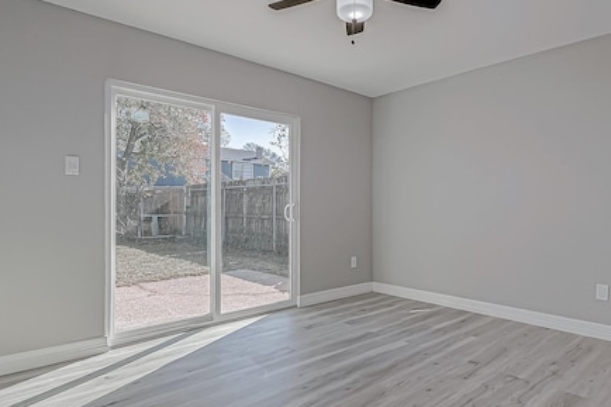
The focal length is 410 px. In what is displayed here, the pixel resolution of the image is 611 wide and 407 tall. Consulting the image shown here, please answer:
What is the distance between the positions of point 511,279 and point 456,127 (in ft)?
5.47

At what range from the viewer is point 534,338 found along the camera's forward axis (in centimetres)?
343

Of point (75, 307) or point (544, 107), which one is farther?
point (544, 107)

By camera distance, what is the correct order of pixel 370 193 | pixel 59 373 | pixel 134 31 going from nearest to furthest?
pixel 59 373
pixel 134 31
pixel 370 193

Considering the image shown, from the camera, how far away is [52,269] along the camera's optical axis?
3.02 m

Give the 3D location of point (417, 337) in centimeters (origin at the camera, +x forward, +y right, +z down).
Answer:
(348, 94, 112)

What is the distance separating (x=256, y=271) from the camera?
4264 mm

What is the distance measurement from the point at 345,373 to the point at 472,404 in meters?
0.80

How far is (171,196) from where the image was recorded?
3636 mm

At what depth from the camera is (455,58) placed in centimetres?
393

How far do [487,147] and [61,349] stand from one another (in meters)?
4.12

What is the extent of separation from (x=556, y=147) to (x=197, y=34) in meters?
3.33

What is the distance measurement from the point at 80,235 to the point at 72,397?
3.75 ft

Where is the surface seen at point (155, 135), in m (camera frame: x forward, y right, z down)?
(3.55, -1.29, -0.59)

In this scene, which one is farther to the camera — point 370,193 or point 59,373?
point 370,193

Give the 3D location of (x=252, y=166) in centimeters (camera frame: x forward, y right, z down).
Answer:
(422, -54, -38)

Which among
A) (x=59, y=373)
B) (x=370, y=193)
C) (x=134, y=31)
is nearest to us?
(x=59, y=373)

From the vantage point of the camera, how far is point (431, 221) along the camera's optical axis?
4664 mm

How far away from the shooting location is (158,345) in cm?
333

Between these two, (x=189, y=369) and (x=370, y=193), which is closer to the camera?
(x=189, y=369)

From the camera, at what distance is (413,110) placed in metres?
4.83

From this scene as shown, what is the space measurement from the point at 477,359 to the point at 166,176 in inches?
113

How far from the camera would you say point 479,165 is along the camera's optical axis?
166 inches
